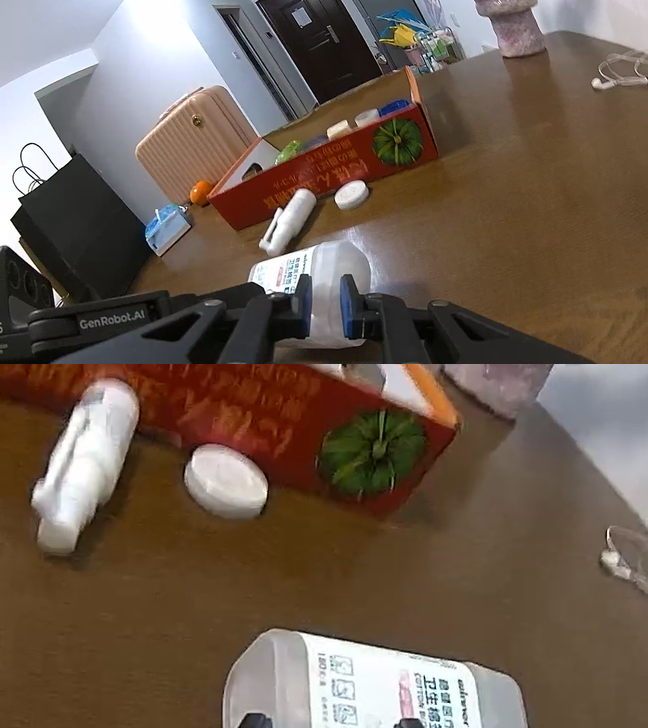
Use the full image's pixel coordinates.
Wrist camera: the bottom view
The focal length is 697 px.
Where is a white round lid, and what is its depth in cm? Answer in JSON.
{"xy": [225, 482], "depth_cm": 31.4}
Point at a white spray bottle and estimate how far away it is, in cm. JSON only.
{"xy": [86, 463], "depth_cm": 24.5}
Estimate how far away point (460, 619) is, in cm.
36.1
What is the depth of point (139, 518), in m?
0.280
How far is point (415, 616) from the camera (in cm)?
33.9
